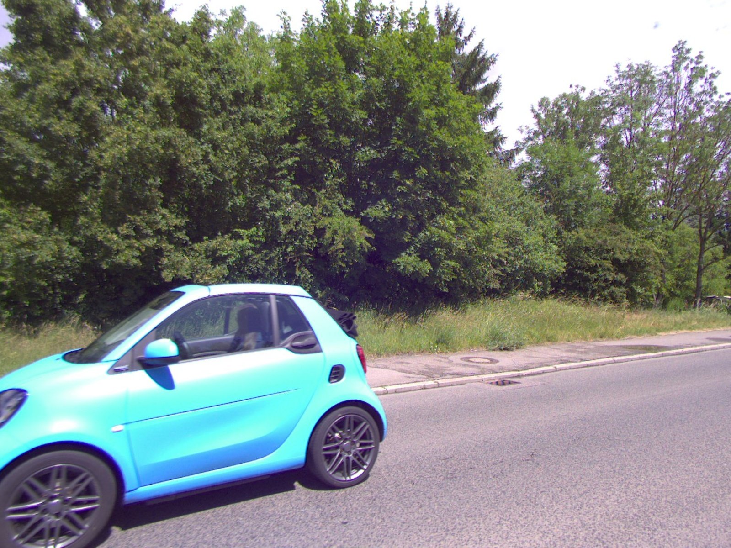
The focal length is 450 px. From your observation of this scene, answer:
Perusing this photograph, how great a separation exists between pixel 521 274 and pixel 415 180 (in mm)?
8854

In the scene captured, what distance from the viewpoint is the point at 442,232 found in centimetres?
1263

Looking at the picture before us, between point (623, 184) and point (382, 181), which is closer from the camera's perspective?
point (382, 181)

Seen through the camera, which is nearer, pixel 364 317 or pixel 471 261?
pixel 364 317

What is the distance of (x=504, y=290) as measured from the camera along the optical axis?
18.5 m

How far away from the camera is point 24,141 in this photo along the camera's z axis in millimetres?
9017

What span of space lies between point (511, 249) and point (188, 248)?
12.6 metres

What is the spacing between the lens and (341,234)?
12.0m

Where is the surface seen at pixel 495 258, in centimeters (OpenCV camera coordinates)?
(526, -62, 1841)

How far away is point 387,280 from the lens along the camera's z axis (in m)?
15.3

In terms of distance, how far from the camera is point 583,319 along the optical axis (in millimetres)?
15136

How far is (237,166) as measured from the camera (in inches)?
460

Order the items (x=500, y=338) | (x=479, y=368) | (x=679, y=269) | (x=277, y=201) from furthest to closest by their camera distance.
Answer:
(x=679, y=269) > (x=277, y=201) > (x=500, y=338) > (x=479, y=368)

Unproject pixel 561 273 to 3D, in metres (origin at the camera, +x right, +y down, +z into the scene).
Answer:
(9.17, -0.03, 21.28)

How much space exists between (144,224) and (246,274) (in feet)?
12.8

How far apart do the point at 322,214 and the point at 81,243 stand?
20.1ft

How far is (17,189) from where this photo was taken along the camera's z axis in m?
11.1

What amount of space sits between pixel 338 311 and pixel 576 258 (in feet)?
63.6

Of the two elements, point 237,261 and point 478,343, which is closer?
point 478,343

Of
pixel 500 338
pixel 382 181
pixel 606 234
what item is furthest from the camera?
pixel 606 234

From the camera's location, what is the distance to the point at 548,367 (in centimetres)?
885

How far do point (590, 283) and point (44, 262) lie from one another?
20293 millimetres

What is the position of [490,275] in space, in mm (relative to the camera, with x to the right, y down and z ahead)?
(4455, 49, 16174)
